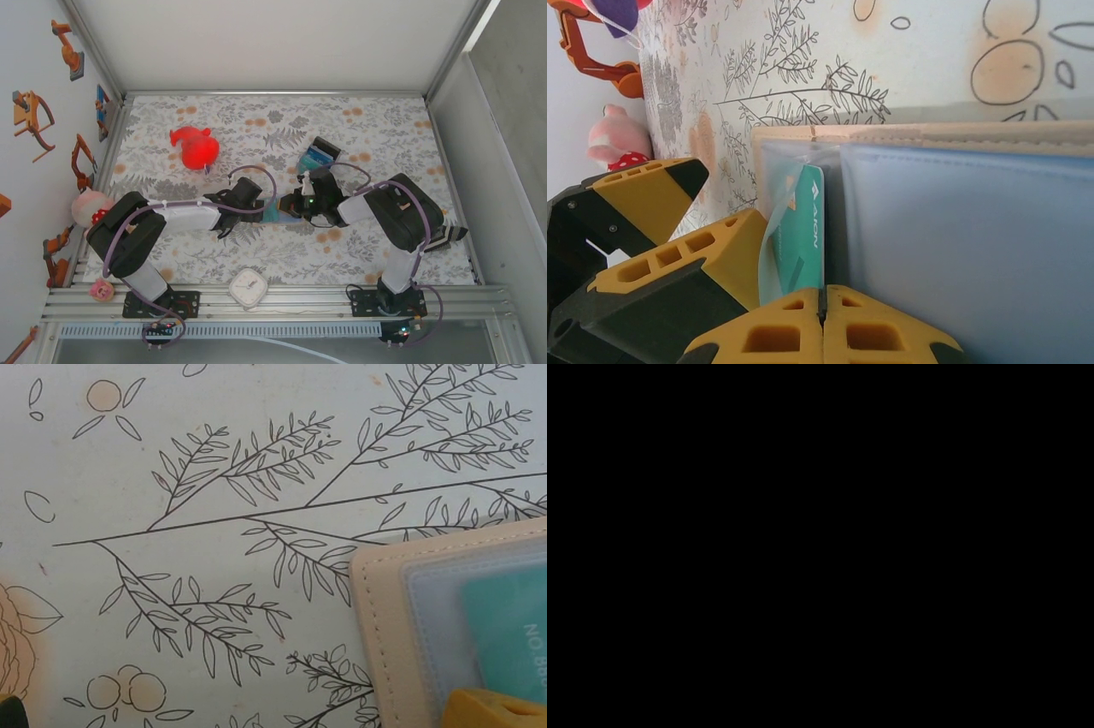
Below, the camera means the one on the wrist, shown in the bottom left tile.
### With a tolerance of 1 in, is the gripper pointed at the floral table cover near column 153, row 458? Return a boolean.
False

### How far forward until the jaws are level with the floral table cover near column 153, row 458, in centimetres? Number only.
4.0

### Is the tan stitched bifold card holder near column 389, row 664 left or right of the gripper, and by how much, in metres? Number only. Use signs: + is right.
0.038

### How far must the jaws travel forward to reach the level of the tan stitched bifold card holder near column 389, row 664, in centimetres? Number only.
1.1

